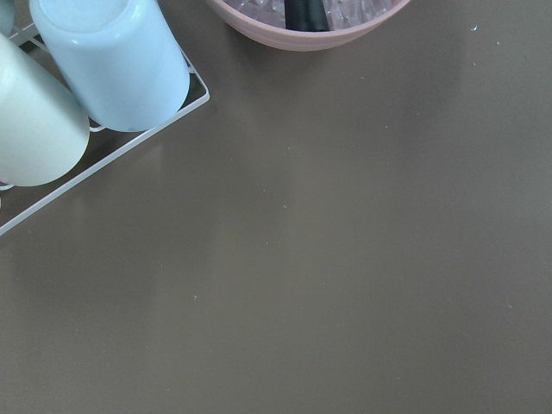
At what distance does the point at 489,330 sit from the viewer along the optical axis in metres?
0.37

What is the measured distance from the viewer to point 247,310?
350 mm

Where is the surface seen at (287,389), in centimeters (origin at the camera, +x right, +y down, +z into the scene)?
(1.0, 15.7, 35.0)

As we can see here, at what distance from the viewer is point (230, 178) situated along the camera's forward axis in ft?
1.16

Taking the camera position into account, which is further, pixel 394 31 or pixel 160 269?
pixel 394 31

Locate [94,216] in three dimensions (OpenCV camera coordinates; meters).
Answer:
(-0.155, 0.006, 0.342)

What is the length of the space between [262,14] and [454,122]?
19.7cm

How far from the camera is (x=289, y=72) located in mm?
359

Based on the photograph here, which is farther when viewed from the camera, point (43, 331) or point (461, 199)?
point (461, 199)

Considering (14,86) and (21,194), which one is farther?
(21,194)

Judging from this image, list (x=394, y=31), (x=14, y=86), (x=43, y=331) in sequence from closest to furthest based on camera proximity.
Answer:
(x=14, y=86)
(x=43, y=331)
(x=394, y=31)

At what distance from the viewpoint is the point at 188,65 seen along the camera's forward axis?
1.126ft

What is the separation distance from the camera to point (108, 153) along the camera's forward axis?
0.34 m

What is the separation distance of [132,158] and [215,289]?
0.13m

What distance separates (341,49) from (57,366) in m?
0.37

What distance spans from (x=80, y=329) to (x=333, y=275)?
0.22 m

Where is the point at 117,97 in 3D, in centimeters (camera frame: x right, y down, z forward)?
(-9.1, -6.4, 23.0)

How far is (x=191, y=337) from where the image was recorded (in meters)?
0.34

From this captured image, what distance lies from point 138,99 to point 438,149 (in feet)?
0.87

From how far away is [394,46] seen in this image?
36.7 centimetres

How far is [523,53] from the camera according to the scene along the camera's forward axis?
376 millimetres

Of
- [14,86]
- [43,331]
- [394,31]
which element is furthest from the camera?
[394,31]

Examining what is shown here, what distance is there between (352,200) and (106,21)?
24.0 cm
